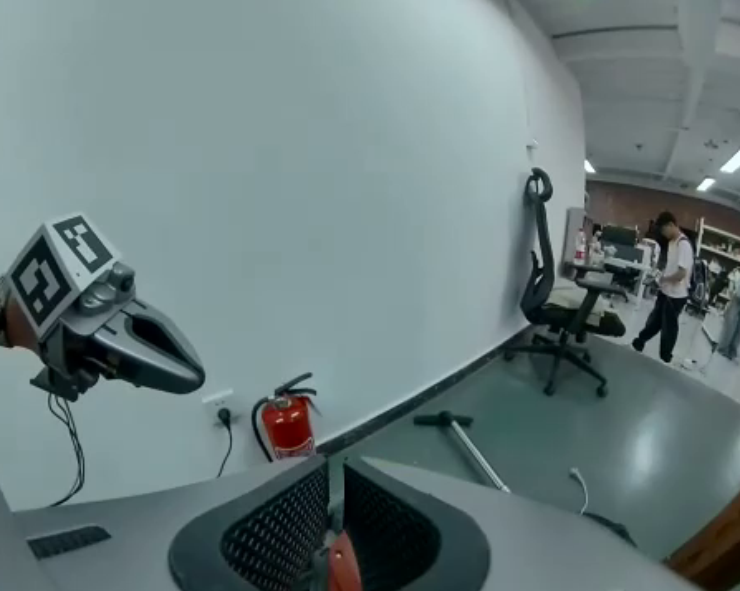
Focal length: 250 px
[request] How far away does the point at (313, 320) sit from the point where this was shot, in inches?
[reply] 27.3in
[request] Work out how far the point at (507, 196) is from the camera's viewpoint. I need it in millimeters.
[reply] 1198mm
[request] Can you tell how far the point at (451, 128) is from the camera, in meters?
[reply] 0.862m
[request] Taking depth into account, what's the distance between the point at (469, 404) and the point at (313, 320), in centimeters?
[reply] 92.0cm
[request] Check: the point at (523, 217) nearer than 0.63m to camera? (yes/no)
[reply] no
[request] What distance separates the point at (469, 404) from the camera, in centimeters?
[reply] 113.8cm
